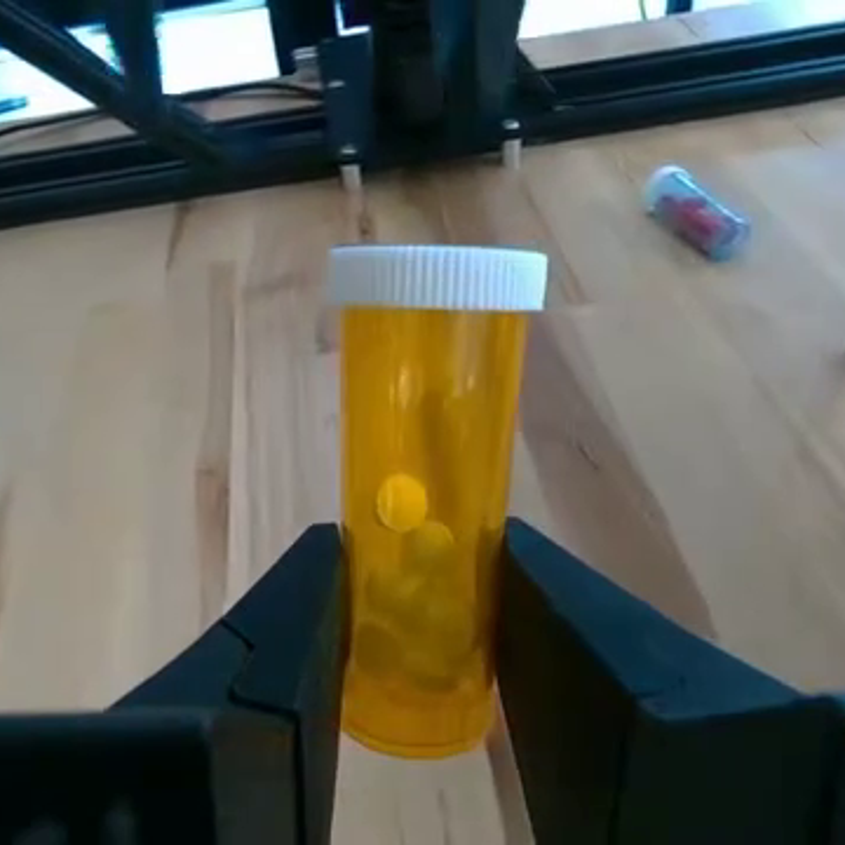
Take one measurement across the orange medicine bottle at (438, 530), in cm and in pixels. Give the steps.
Physical size: about 6.3 cm
Edges: (438, 245), (438, 756)
Size in pixels = 756 - 245 = 511 px
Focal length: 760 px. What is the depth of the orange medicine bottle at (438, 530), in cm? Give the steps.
Distance = focal length * physical size / size in pixels = 760 * 6.3 / 511 = 9.4 cm
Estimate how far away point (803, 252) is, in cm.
40.2
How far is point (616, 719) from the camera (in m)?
0.062
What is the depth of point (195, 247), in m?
0.477
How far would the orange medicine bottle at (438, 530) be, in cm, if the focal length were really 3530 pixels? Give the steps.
Distance = focal length * physical size / size in pixels = 3530 * 6.3 / 511 = 43.5 cm
